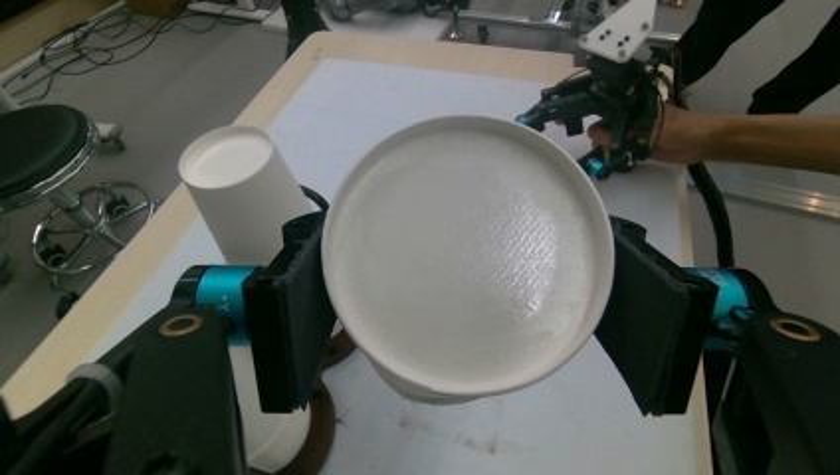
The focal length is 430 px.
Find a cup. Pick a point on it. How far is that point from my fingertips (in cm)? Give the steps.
Where the fingertips would meet: pixel (456, 265), depth ≈ 11.4 cm
Cup: pixel (242, 187), depth ≈ 23.2 cm
Ahead = object depth - fingertip depth = 23.2 - 11.4 = 11.8 cm
Right of the fingertips ≈ -10.6 cm
Down from the fingertips ≈ -3.5 cm
Straight-line distance = sqrt(ahead^2 + right^2 + down^2) = sqrt(11.8^2 + (-10.6)^2 + (-3.5)^2) = 16.2 cm
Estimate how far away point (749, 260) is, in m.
1.128
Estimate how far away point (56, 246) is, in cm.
123.7
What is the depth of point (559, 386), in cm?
34.6
